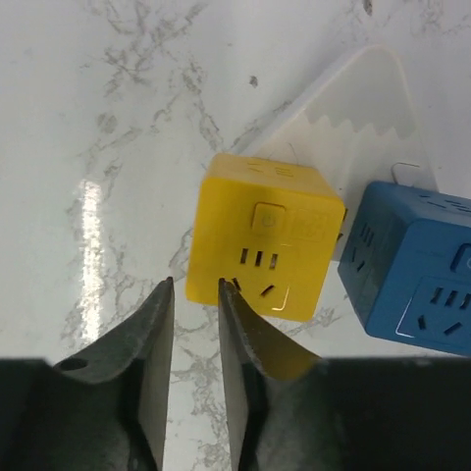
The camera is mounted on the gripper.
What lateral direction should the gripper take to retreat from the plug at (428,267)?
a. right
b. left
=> b
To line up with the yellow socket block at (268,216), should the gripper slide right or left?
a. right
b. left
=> a
